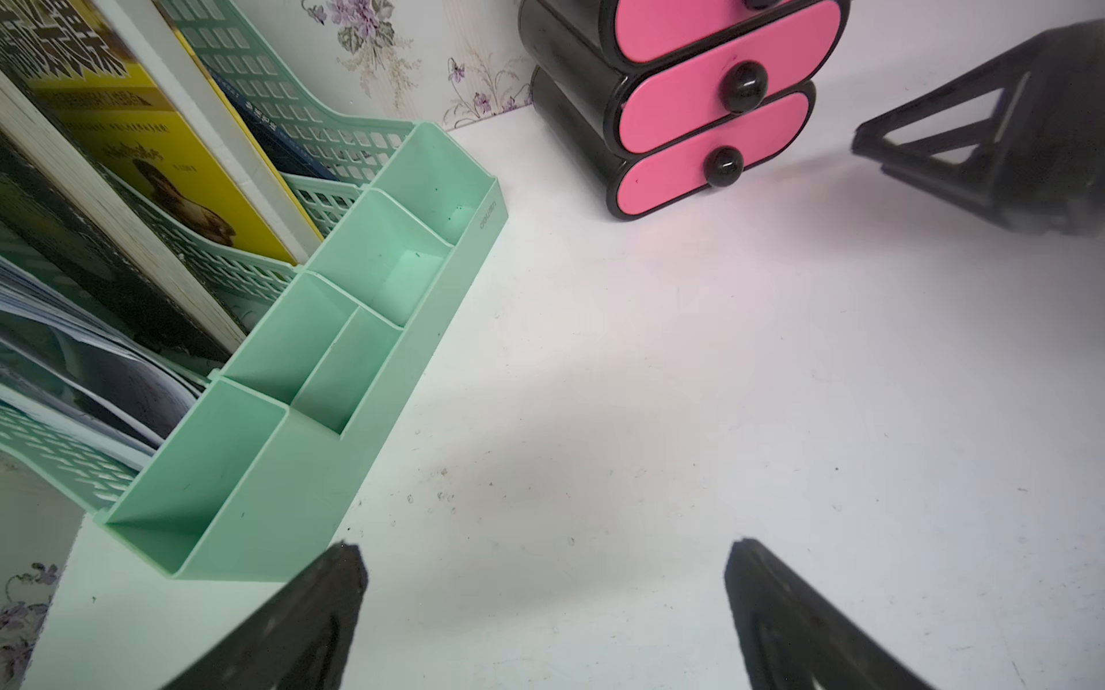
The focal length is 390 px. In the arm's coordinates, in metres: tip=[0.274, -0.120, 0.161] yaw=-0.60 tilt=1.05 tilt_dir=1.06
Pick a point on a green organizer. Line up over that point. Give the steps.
Green organizer: at (236, 506)
Spot straight below the gripper: (586, 587)
Offset right in the picture ≈ -0.166 m
Offset up in the picture ≈ 0.030 m
Picture right, in the arm's axes = (cos(yaw), sin(yaw)) = (cos(-0.60), sin(-0.60)) = (0.825, -0.565)
Picture up, in the arm's axes = (-sin(yaw), cos(yaw)) = (0.565, 0.825)
Move = offset right × picture right + offset up × picture up = -0.166 × (0.825, -0.565) + 0.030 × (0.565, 0.825) = (-0.120, 0.119) m
Target = tip + move = (0.274, -0.120) + (-0.120, 0.119) = (0.154, -0.001) m
Distance to move = √((-0.120)² + 0.119²) = 0.169 m
Lined up to begin with (within 0.02 m)? 0.169 ≥ 0.02, so no
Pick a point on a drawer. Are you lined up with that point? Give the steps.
Drawer: at (650, 180)
Spot straight below the gripper: (586, 587)
Offset right in the picture ≈ 0.070 m
Offset up in the picture ≈ 0.268 m
Picture right, in the arm's axes = (cos(yaw), sin(yaw)) = (cos(-0.60), sin(-0.60)) = (0.825, -0.565)
Picture up, in the arm's axes = (-sin(yaw), cos(yaw)) = (0.565, 0.825)
Move = offset right × picture right + offset up × picture up = 0.070 × (0.825, -0.565) + 0.268 × (0.565, 0.825) = (0.209, 0.182) m
Target = tip + move = (0.274, -0.120) + (0.209, 0.182) = (0.483, 0.062) m
Distance to move = √(0.209² + 0.182²) = 0.277 m
Lined up (within 0.02 m)? 0.277 ≥ 0.02, so no
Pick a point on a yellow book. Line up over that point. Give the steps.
Yellow book: at (90, 87)
Spot straight below the gripper: (586, 587)
Offset right in the picture ≈ -0.301 m
Offset up in the picture ≈ 0.261 m
Picture right, in the arm's axes = (cos(yaw), sin(yaw)) = (cos(-0.60), sin(-0.60)) = (0.825, -0.565)
Picture up, in the arm's axes = (-sin(yaw), cos(yaw)) = (0.565, 0.825)
Move = offset right × picture right + offset up × picture up = -0.301 × (0.825, -0.565) + 0.261 × (0.565, 0.825) = (-0.101, 0.385) m
Target = tip + move = (0.274, -0.120) + (-0.101, 0.385) = (0.173, 0.265) m
Distance to move = √((-0.101)² + 0.385²) = 0.398 m
Lined up to begin with (within 0.02 m)? 0.398 ≥ 0.02, so no
